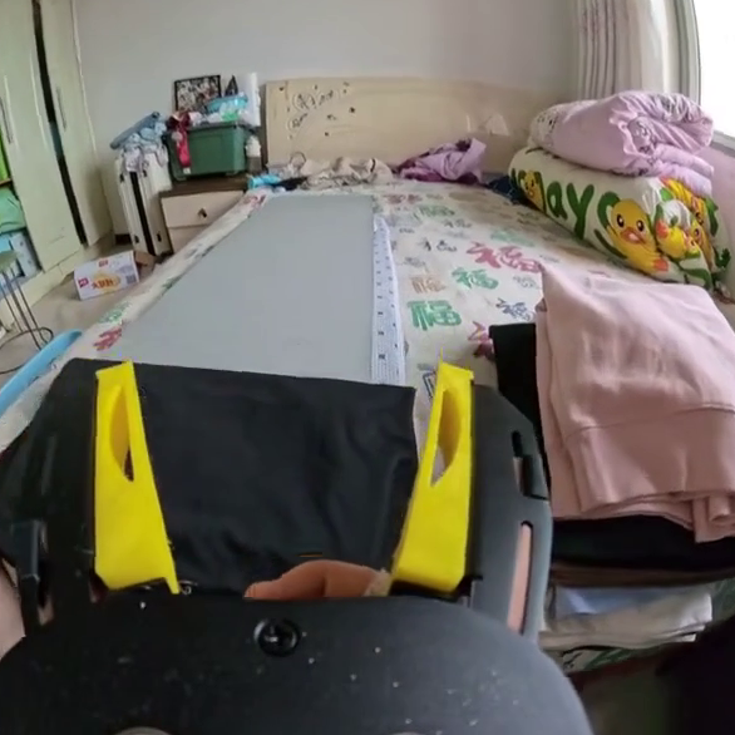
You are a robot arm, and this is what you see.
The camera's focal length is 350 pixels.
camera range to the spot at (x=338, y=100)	1812 mm
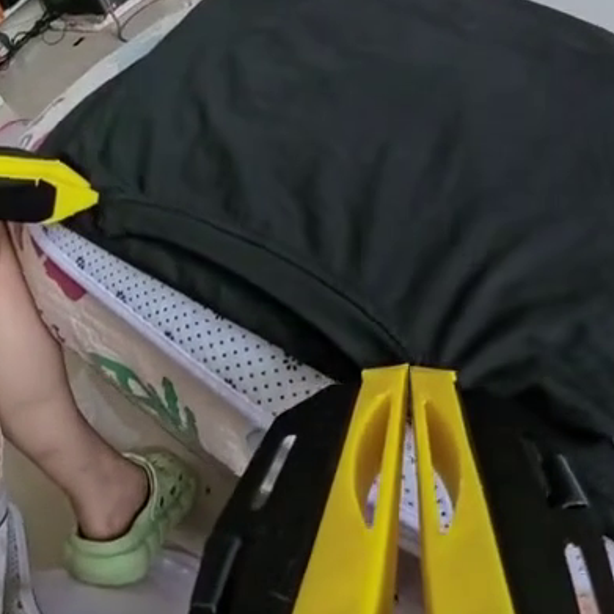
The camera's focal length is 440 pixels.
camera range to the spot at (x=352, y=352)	192 mm
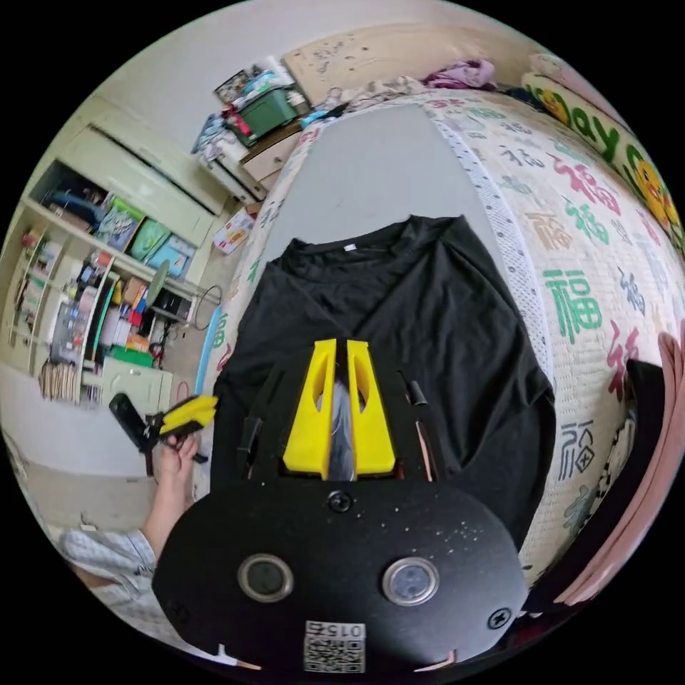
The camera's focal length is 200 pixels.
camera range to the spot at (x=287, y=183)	516 mm
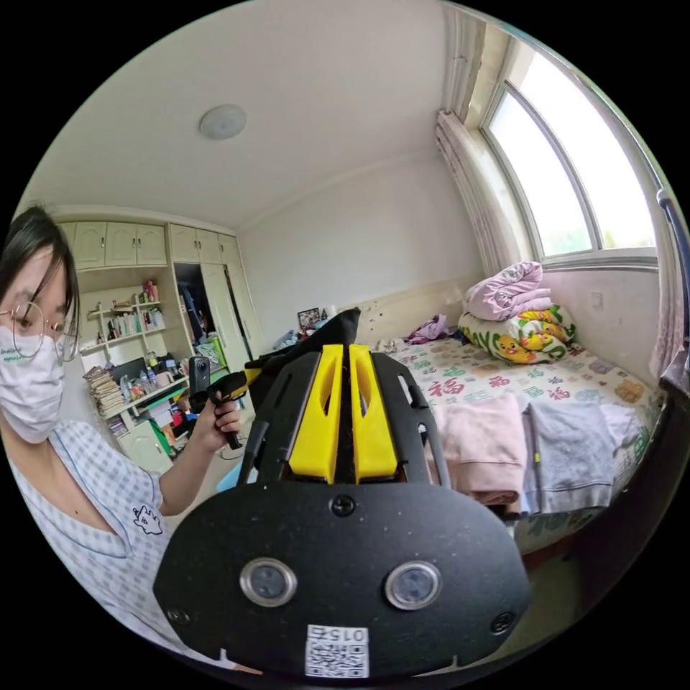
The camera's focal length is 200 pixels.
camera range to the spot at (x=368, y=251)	2458 mm
